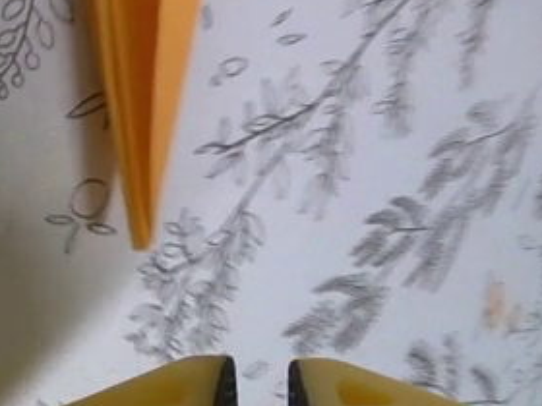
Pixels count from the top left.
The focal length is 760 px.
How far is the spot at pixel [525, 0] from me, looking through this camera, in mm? 188 mm
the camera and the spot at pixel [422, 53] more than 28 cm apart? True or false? false
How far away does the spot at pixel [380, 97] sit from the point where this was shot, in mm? 148 mm
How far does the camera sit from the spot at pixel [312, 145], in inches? 5.3 in
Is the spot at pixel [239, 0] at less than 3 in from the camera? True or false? false
